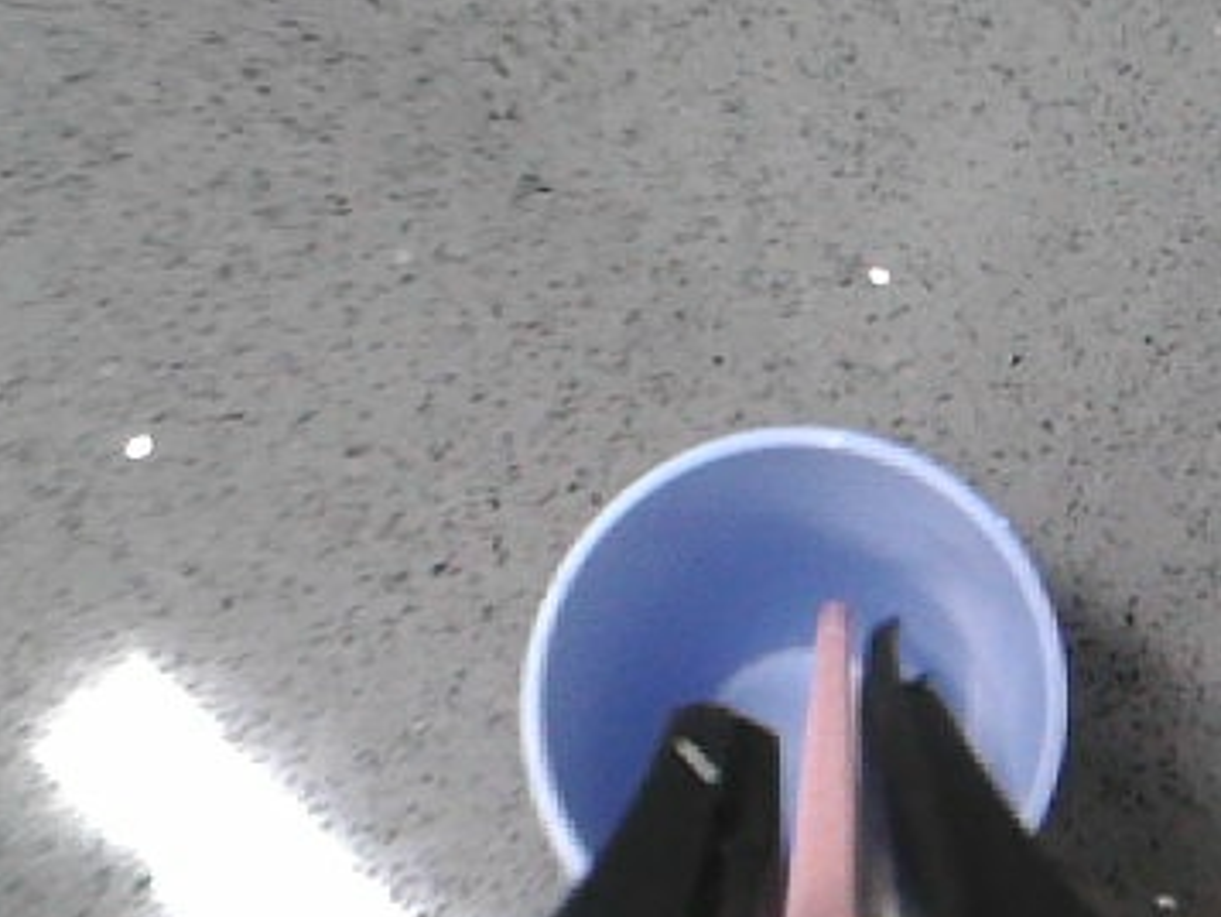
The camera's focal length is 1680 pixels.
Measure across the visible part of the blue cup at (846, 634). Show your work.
Real size ≈ 7.8 cm
Edge pixels: (521, 673), (1055, 610)
Size in the image = √((1055 - 521)² + (673 - 610)²) = 538 px
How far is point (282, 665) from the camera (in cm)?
35.2
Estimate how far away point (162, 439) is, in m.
0.370
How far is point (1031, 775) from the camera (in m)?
0.240
